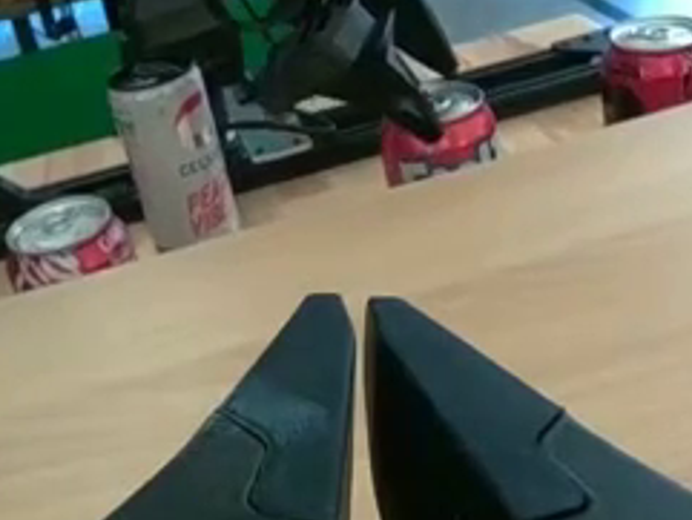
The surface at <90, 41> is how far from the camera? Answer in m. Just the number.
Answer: 1.672
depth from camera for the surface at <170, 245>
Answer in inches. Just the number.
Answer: 22.8
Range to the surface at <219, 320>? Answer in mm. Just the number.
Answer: 333
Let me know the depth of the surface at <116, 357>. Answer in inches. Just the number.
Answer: 12.8
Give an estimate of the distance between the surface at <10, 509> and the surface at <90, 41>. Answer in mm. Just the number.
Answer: 1525
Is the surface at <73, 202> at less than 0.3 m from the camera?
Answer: No.
